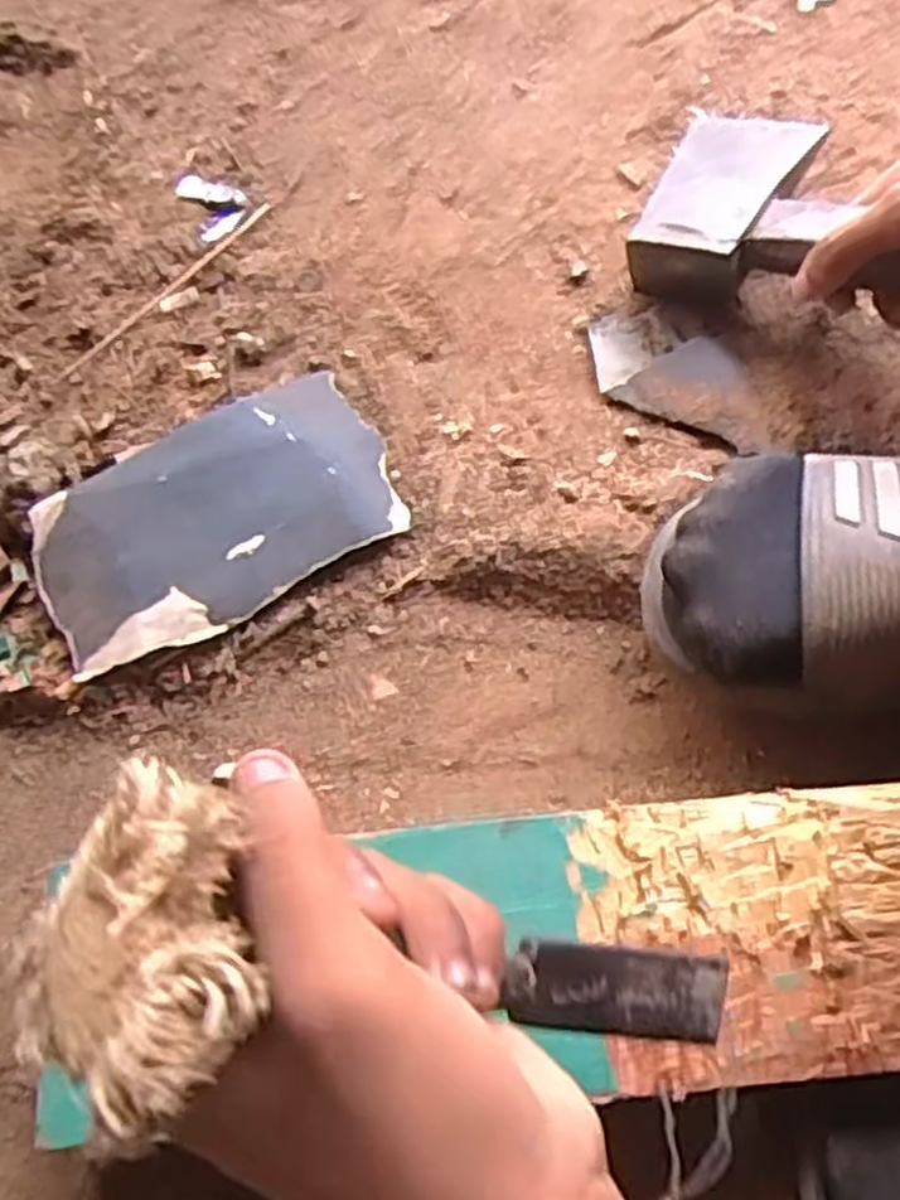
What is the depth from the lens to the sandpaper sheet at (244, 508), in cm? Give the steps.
Opposite edges: (47, 613), (378, 434)
Real size across the line of sight ≈ 17.2 cm
Size in pixels = √((378 − 47)² + (613 − 434)²) = 376 px
Focal length ≈ 950 px
Distance from the camera = focal length × real size ÷ size in pixels = 950 × 17.2 ÷ 376 = 43.5 cm
